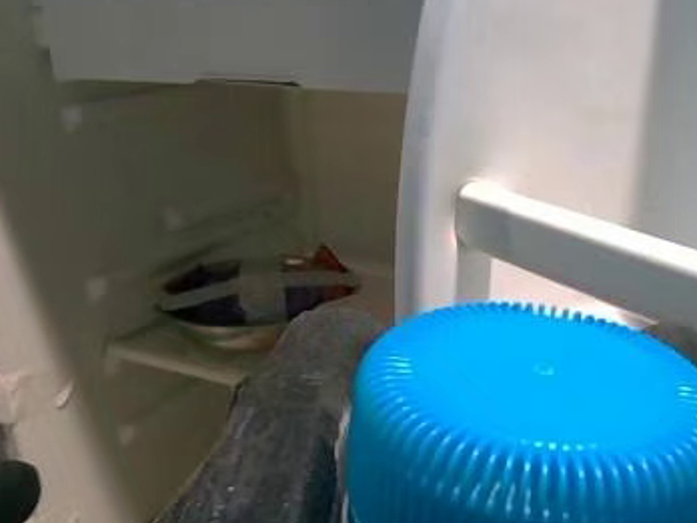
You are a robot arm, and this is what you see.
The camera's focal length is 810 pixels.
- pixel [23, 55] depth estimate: 57.1 cm.
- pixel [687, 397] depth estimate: 6.4 cm.
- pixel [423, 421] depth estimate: 6.1 cm.
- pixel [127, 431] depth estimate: 68.2 cm.
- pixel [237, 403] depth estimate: 7.6 cm.
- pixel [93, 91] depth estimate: 61.7 cm.
